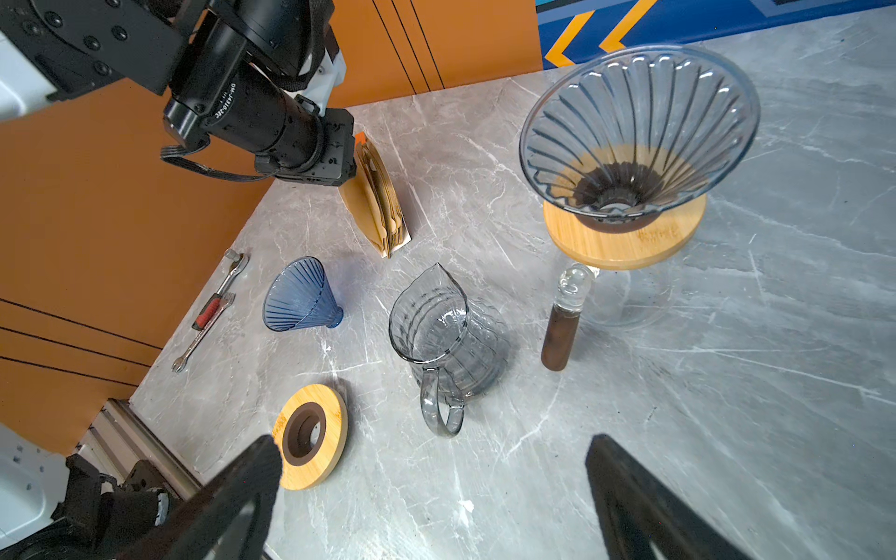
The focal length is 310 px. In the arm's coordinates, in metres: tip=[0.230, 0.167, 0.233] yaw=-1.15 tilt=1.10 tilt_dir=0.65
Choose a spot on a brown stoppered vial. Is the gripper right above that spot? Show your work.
Brown stoppered vial: pixel (563, 329)
Going straight down, the gripper lands at: (542, 477)
Offset right in the image ≈ 0.043 m
Offset up in the image ≈ 0.087 m
Image right, in the arm's axes = (cos(yaw), sin(yaw)) = (cos(-1.15), sin(-1.15)) = (0.408, -0.913)
Image up, in the arm's axes = (-sin(yaw), cos(yaw)) = (0.913, 0.408)
Move = offset right × image right + offset up × image up = 0.043 × (0.408, -0.913) + 0.087 × (0.913, 0.408) = (0.097, -0.004) m
Goal = tip + move = (0.230, 0.167) + (0.097, -0.004) = (0.327, 0.163) m
Distance to move = √(0.097² + (-0.004)²) = 0.097 m
Lined up (within 0.02 m)? 0.097 ≥ 0.02, so no
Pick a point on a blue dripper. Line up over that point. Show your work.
Blue dripper: pixel (300, 300)
Going straight down, the gripper lands at: (542, 477)
Offset right in the image ≈ -0.275 m
Offset up in the image ≈ 0.198 m
Image right, in the arm's axes = (cos(yaw), sin(yaw)) = (cos(-1.15), sin(-1.15)) = (0.408, -0.913)
Image up, in the arm's axes = (-sin(yaw), cos(yaw)) = (0.913, 0.408)
Move = offset right × image right + offset up × image up = -0.275 × (0.408, -0.913) + 0.198 × (0.913, 0.408) = (0.069, 0.332) m
Goal = tip + move = (0.230, 0.167) + (0.069, 0.332) = (0.299, 0.499) m
Distance to move = √(0.069² + 0.332²) = 0.339 m
Lined up to begin with (within 0.02 m)? 0.339 ≥ 0.02, so no
